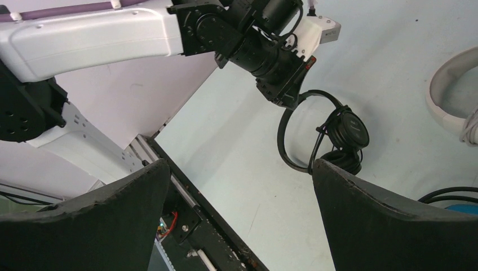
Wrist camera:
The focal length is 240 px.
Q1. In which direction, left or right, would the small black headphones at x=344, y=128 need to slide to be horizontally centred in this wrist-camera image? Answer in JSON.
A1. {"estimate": "left"}

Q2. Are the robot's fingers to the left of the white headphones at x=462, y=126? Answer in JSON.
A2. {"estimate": true}

